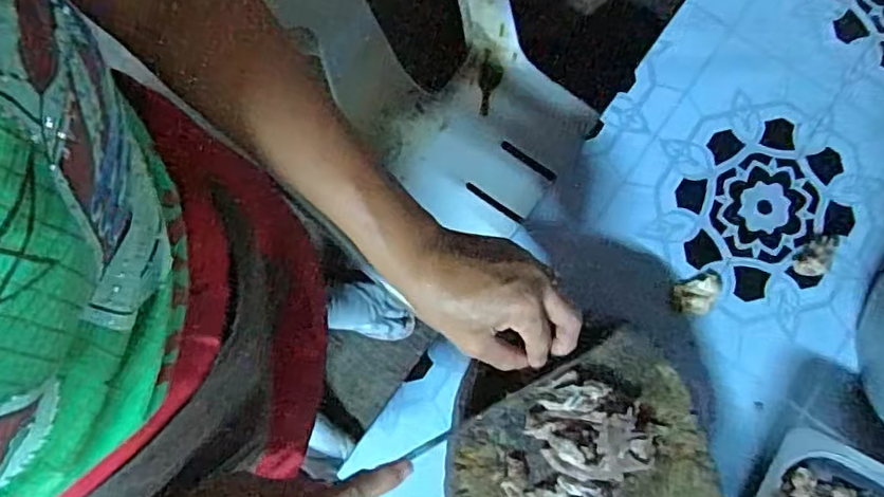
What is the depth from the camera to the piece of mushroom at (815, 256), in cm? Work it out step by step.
Opposite edges: (793, 270), (838, 237)
Actual size across the line of sight ≈ 4.7 cm
Size in pixels = √((838 − 793)² + (270 − 237)²) = 56 px
Focal length ≈ 640 px
Distance = focal length × actual size / size in pixels = 640 × 4.7 / 56 = 53.7 cm
